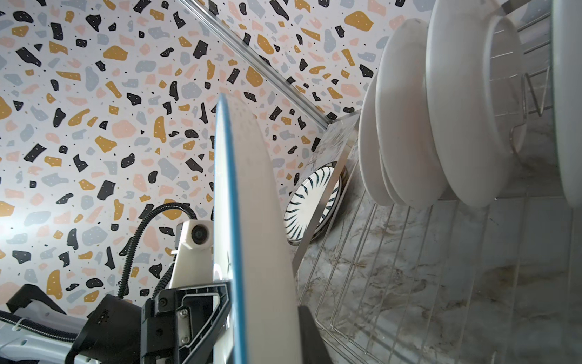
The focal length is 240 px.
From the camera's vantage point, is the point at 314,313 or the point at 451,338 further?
the point at 314,313

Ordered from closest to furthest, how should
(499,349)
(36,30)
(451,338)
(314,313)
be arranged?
(499,349)
(451,338)
(314,313)
(36,30)

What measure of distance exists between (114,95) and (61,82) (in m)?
0.129

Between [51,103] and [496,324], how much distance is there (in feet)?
3.291

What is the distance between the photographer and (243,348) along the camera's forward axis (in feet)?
0.165

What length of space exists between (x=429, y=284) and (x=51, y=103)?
3.133 feet

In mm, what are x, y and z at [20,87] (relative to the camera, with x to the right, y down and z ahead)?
(-732, -239, 597)

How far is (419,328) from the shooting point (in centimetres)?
27.6

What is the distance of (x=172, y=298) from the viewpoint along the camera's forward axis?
22.0 cm

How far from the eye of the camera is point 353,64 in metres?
0.628

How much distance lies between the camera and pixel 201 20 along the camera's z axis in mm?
749

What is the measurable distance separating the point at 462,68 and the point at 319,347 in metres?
0.206

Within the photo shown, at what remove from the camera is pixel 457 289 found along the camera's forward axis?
0.267 m

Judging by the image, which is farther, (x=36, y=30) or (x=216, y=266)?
(x=36, y=30)

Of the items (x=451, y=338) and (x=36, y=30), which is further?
(x=36, y=30)

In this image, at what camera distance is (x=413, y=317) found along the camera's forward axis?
0.941 feet

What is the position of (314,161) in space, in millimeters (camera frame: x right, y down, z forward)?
(74, -64, 793)

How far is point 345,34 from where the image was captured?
56.6cm

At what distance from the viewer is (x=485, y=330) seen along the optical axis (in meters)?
0.231

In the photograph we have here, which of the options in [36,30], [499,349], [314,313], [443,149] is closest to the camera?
[443,149]

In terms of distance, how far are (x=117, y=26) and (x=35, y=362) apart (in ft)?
2.569

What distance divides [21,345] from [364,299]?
464 millimetres

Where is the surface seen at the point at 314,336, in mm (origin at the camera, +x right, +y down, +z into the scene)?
(7, 46, 76)
